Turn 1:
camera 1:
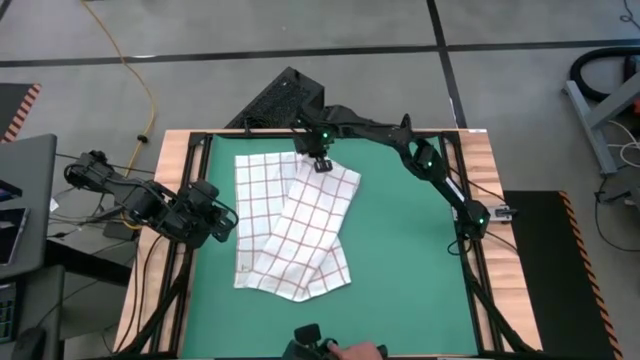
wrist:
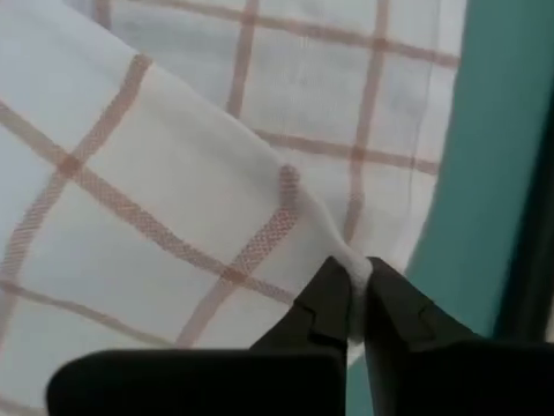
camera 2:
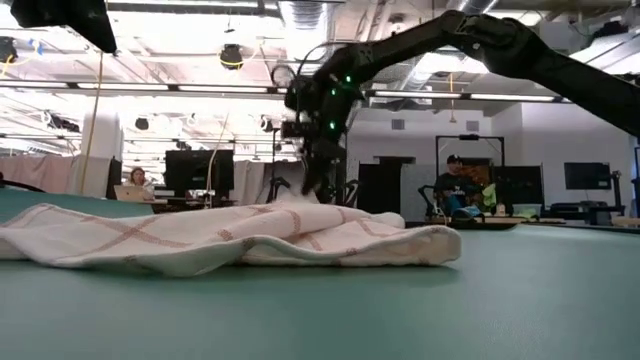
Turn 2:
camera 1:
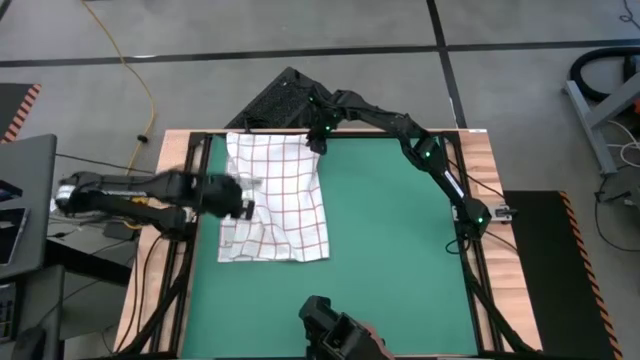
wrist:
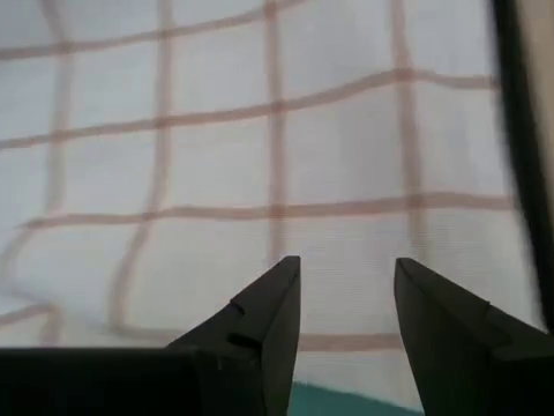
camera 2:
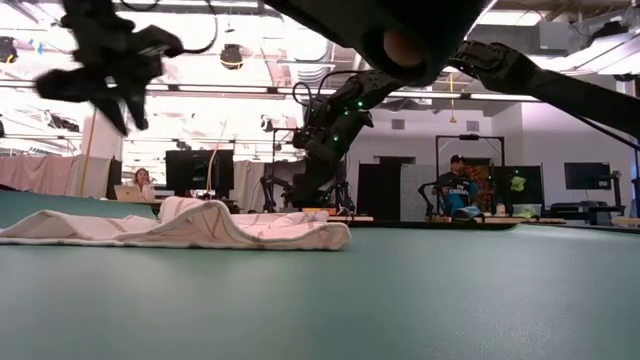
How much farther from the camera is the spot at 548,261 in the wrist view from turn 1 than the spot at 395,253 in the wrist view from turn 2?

2.7 centimetres

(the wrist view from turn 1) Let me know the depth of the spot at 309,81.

16.1 centimetres

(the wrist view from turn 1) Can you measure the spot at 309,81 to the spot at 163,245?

9.2 centimetres

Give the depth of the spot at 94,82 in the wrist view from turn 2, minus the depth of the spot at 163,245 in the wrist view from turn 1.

6.3 centimetres

